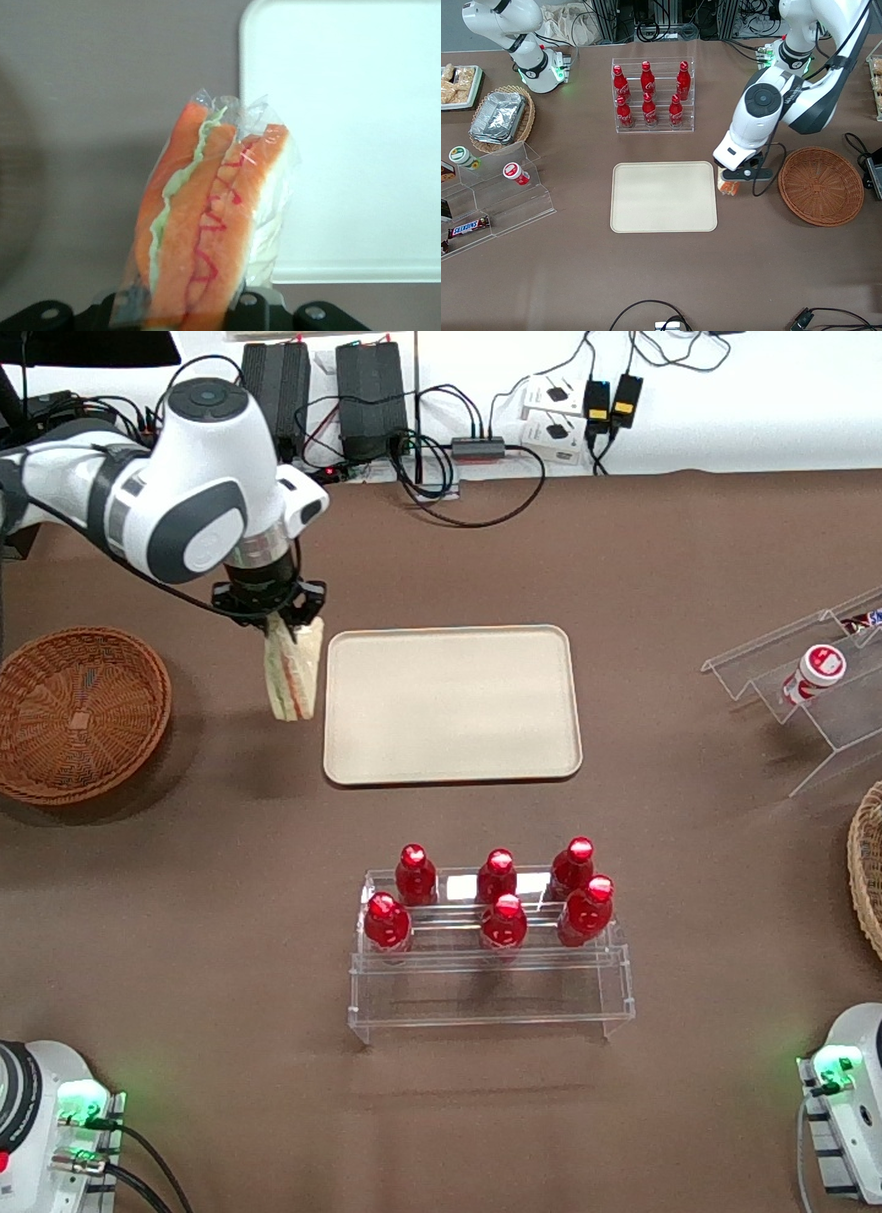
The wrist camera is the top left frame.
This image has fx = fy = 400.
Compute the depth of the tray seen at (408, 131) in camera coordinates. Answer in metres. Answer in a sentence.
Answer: The distance from the camera to the tray seen at (408, 131) is 0.354 metres.
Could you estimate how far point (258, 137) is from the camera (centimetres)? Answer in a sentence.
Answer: From the lens, point (258, 137) is about 17.5 centimetres away.
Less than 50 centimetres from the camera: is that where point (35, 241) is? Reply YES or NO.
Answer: YES.
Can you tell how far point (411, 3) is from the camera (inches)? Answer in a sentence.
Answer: The camera sees point (411, 3) at a depth of 13.0 inches.
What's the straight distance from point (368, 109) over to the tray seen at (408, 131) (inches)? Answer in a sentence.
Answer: Between point (368, 109) and the tray seen at (408, 131), the distance is 1.7 inches.
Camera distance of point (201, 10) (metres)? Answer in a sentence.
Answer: Point (201, 10) is at a depth of 0.341 metres.
